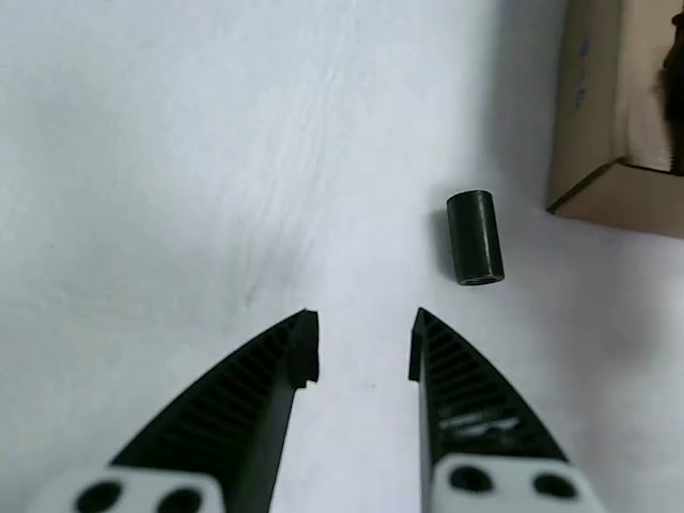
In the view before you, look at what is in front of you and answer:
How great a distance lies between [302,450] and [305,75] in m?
0.164

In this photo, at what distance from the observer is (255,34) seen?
233 millimetres

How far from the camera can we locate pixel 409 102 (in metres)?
0.223

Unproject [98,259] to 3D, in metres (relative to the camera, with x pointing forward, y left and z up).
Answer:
(0.199, 0.100, -0.001)

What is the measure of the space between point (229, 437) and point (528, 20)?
0.238 meters

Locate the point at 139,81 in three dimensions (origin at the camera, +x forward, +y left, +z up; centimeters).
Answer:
(22.5, 9.4, 8.1)

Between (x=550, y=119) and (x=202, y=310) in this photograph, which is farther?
(x=550, y=119)

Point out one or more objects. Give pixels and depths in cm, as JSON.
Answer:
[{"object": "loose black sleeve", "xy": [473, 238], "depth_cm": 18.7}]

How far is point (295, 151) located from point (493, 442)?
160 mm

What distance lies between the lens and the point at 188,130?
21.7 cm

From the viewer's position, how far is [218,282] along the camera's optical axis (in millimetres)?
196

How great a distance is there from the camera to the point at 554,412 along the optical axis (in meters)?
0.184

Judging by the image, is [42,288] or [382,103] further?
[382,103]

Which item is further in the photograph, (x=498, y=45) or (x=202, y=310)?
(x=498, y=45)

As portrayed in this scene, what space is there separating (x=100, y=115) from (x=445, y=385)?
0.650 ft

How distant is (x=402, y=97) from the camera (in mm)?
224

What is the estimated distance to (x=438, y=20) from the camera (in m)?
0.237

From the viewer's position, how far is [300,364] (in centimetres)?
12.0
